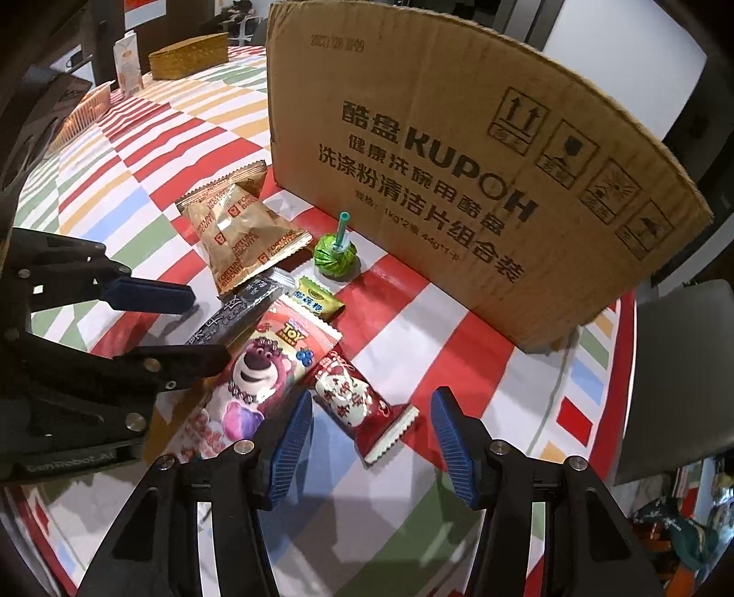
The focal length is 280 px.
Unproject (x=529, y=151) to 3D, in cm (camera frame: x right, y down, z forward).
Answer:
(5.9, -6.2, 8.1)

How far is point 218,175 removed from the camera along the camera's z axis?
20.5 cm

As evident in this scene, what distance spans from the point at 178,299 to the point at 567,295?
0.674 ft

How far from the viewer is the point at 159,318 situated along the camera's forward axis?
0.14 meters

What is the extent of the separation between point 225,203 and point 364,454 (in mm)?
157

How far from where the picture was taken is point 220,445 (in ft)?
0.35

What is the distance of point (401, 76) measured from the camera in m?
0.09

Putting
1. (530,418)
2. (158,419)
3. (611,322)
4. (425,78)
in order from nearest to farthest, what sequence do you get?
(425,78), (158,419), (530,418), (611,322)

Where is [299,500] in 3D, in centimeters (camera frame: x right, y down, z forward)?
(-3.5, 9.1, 11.5)

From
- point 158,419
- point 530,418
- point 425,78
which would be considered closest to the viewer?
point 425,78

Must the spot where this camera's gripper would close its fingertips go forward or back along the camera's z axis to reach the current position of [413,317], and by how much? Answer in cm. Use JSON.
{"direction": "forward", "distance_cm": 4.1}

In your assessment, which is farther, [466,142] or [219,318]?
[219,318]

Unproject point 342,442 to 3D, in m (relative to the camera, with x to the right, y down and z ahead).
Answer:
(-0.014, 0.063, 0.132)

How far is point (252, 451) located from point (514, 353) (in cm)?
16.4

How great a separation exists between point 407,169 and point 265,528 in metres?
0.19

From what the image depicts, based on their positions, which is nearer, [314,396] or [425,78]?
[425,78]

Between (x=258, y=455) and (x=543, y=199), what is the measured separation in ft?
0.46

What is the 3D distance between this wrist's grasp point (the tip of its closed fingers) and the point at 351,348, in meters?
0.04

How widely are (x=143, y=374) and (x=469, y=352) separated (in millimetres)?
168

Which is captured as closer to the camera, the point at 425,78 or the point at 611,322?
the point at 425,78

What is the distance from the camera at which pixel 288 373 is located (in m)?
0.12

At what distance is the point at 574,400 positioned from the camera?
0.529 feet

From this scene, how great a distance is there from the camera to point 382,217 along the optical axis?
162mm

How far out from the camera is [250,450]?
0.07 m

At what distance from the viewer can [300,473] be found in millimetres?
122

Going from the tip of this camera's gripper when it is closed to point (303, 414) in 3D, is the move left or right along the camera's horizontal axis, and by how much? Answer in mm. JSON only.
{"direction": "left", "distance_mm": 28}

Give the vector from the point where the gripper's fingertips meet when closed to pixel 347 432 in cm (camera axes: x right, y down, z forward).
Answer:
(-1.3, 2.2, 0.6)
